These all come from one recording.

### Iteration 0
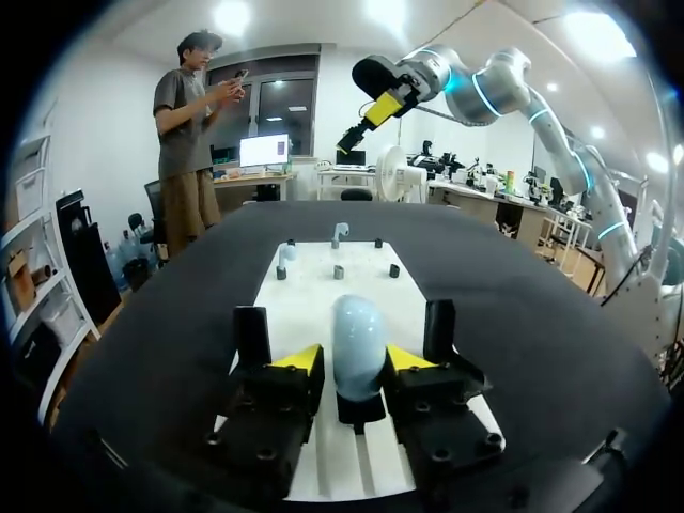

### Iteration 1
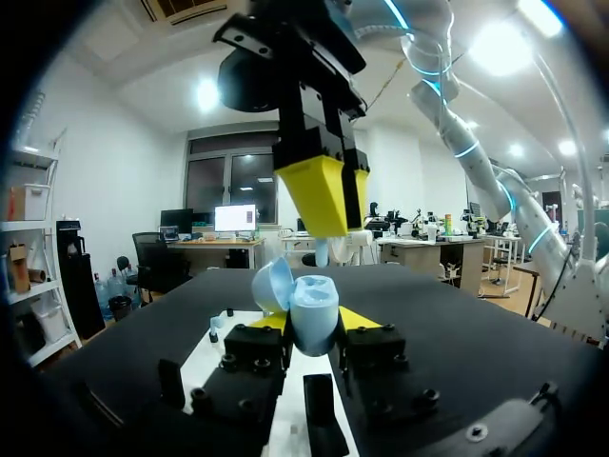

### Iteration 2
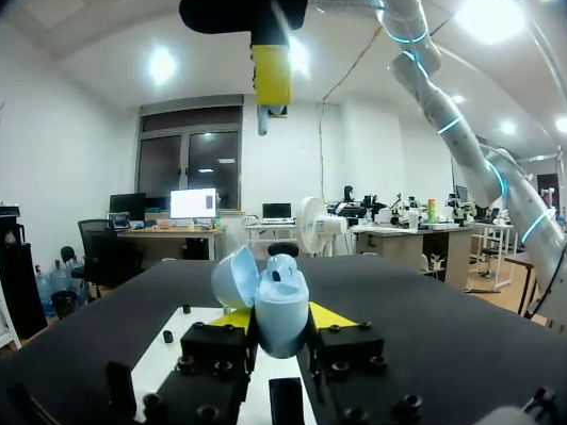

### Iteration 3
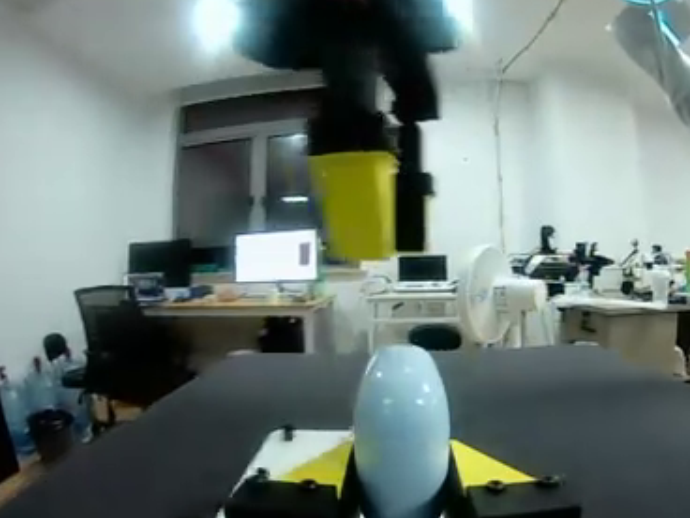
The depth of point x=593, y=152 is 244.8cm.
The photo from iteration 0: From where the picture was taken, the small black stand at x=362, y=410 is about 8.2cm away.
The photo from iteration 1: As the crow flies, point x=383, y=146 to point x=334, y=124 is 301.3cm.
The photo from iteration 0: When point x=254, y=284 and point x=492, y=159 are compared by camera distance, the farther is point x=492, y=159.
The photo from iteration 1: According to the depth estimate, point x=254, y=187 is 283.2cm from the camera.
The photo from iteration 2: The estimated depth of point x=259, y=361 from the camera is 18.0cm.
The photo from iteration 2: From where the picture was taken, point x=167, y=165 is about 280.7cm away.
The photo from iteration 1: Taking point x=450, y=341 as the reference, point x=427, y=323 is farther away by 6.1cm.
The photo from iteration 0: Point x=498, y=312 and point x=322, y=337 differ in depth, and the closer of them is point x=322, y=337.
